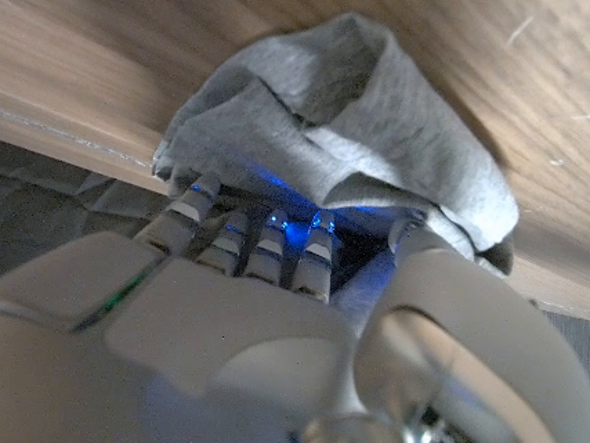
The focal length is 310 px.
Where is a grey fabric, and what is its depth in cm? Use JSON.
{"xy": [339, 116], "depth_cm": 7.7}
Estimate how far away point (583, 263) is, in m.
0.224
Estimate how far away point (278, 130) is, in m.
0.094
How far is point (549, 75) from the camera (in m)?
0.073
